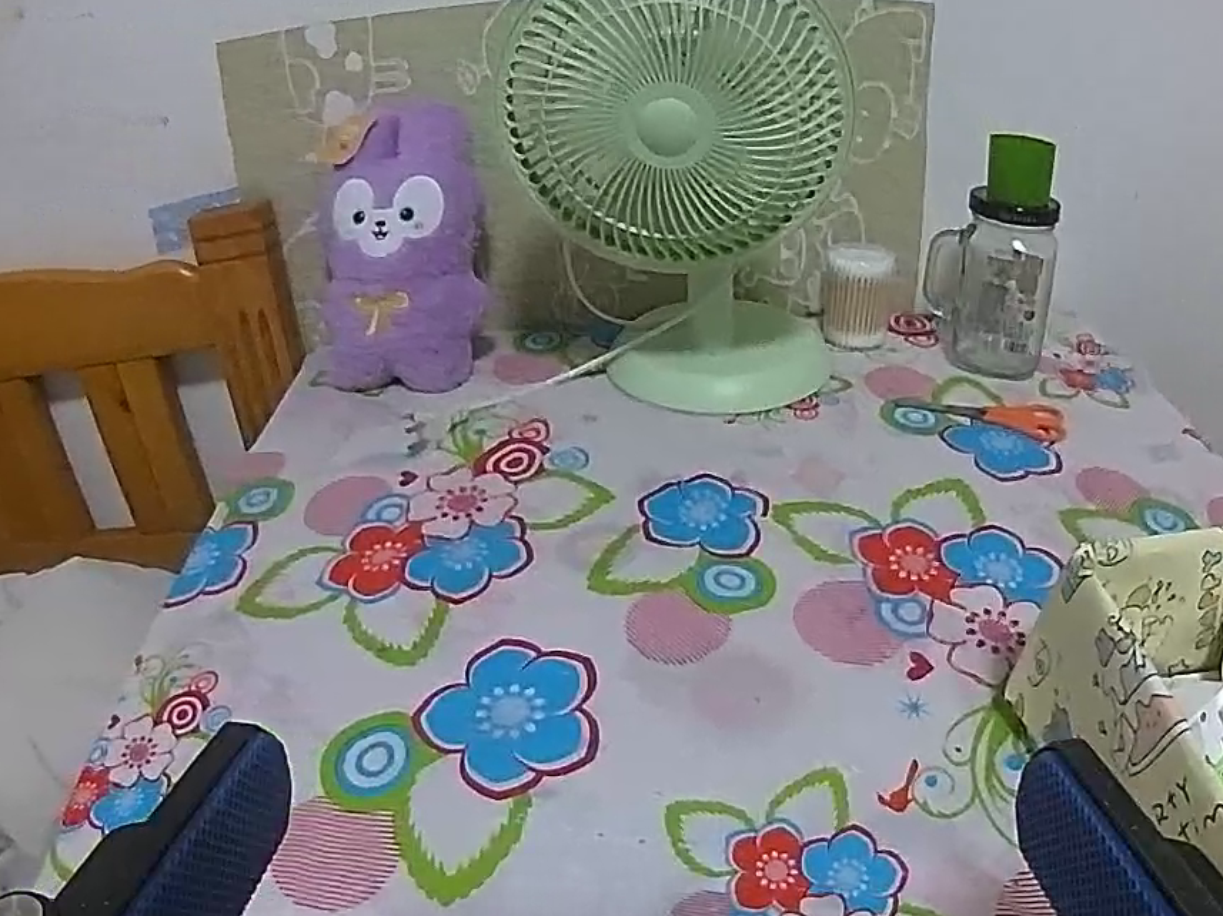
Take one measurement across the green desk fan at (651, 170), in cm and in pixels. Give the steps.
Actual span ~ 19.9 cm
Opposite edges: (511, 158), (828, 187)
Span in the image = sqrt((828 - 511)**2 + (187 - 158)**2) = 318 px
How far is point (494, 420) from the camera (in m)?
0.629
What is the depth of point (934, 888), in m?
0.304
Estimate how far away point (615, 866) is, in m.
0.324
